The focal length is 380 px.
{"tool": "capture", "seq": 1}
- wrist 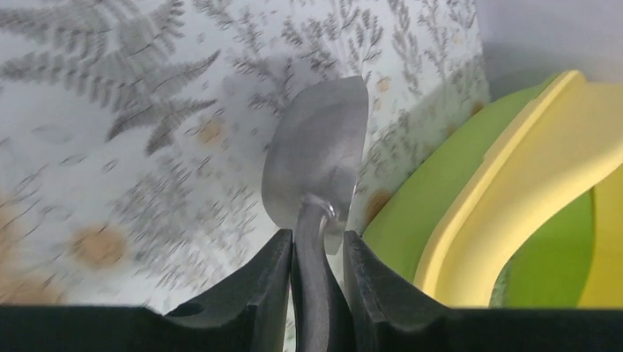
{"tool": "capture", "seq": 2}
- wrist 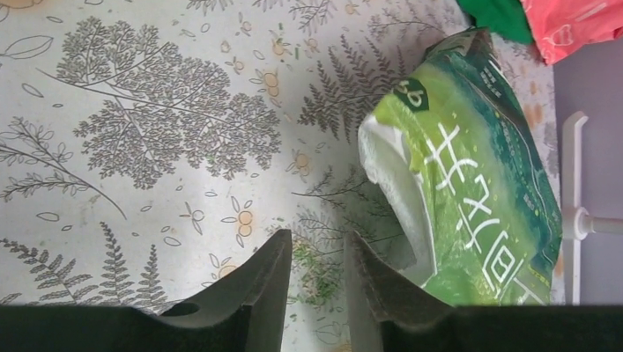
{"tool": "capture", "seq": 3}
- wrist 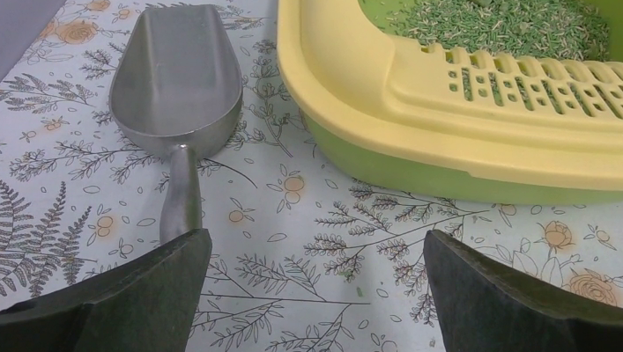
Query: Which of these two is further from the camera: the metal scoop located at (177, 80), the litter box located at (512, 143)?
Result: The metal scoop.
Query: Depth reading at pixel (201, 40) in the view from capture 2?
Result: Approximately 0.235m.
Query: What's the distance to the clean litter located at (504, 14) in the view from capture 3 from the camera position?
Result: Approximately 0.320m.
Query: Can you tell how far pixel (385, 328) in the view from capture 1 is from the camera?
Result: Approximately 0.057m.
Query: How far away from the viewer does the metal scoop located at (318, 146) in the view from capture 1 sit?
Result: Approximately 0.160m.
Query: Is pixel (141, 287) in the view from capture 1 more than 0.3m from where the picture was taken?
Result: No.
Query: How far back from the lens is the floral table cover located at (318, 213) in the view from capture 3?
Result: Approximately 0.237m.
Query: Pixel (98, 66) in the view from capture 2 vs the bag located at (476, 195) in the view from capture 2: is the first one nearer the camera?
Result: Yes.
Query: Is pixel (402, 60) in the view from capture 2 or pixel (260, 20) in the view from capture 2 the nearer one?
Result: Pixel (260, 20) in the view from capture 2.
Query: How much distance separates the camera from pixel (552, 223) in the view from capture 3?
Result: Approximately 0.239m.
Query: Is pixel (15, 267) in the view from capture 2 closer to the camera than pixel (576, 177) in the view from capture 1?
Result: Yes.
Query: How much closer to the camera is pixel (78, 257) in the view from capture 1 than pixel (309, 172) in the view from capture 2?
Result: 0.107m.
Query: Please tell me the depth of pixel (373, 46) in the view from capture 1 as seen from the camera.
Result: Approximately 0.301m.
